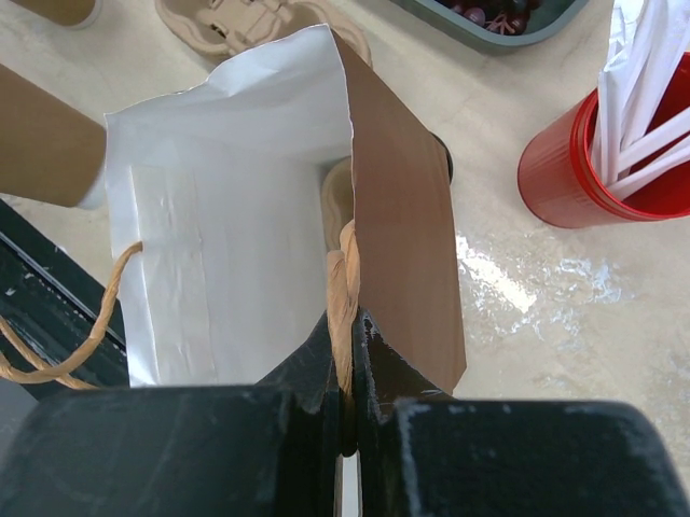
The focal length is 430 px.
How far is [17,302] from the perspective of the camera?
18.97 inches

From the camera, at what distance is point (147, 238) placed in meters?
0.199

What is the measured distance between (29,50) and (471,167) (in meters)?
0.510

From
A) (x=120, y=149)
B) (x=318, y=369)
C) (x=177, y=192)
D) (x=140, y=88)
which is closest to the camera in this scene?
(x=318, y=369)

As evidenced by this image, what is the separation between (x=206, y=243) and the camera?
236 mm

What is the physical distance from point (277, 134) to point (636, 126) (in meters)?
0.257

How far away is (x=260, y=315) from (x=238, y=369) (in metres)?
0.041

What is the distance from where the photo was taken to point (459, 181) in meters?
0.432

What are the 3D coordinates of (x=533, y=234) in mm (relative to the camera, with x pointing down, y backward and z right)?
(-31, -426, 181)

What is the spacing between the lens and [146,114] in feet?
0.635

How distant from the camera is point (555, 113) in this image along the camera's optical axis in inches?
16.57

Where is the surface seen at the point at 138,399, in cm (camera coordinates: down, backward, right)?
(1.1, -3.4, -1.7)

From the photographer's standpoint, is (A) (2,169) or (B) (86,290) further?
(B) (86,290)

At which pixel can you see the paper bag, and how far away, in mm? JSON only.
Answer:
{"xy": [231, 205], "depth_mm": 256}

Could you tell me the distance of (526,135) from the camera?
1.392 feet

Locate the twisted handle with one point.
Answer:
(344, 281)

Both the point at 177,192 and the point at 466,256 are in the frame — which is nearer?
the point at 177,192

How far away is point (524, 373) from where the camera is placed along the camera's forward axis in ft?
1.416

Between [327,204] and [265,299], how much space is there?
0.445 feet
